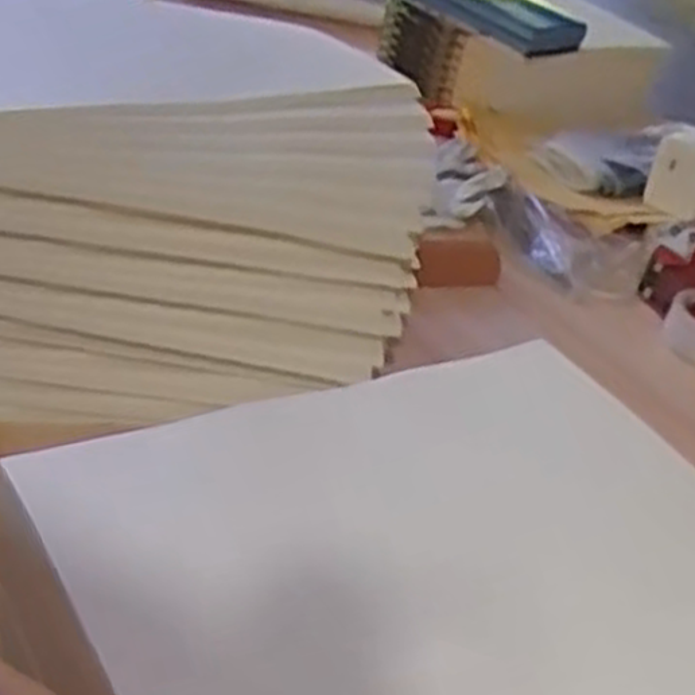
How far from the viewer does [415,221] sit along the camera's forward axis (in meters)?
0.884

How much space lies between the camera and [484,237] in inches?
50.72

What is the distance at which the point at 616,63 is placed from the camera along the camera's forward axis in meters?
1.635

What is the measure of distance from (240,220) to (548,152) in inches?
29.82

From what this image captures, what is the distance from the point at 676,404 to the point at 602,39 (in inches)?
29.92

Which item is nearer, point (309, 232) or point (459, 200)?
point (309, 232)

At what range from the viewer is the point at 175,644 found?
44.7 cm

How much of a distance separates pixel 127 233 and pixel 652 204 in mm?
828

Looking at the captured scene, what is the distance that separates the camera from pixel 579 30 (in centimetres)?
162.0

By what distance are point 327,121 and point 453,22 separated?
2.410 feet

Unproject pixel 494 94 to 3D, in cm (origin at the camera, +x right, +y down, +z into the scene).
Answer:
(21.9, -37.6, 160.1)

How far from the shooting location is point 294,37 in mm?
1161

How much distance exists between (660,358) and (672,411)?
6.9 centimetres

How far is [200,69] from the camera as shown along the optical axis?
1.209 metres

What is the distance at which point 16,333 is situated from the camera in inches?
32.57

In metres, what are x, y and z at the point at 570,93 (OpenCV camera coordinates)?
(0.334, -0.379, 1.616)

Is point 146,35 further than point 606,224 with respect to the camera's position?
No

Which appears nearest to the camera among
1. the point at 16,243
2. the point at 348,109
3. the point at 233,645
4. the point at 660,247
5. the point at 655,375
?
the point at 233,645

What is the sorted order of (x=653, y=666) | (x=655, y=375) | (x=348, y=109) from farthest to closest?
(x=655, y=375) > (x=348, y=109) > (x=653, y=666)

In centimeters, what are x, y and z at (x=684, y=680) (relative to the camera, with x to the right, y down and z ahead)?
(16.6, 16.4, 50.5)

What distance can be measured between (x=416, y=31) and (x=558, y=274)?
0.572 meters

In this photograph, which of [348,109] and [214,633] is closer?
[214,633]

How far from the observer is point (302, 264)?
0.844m
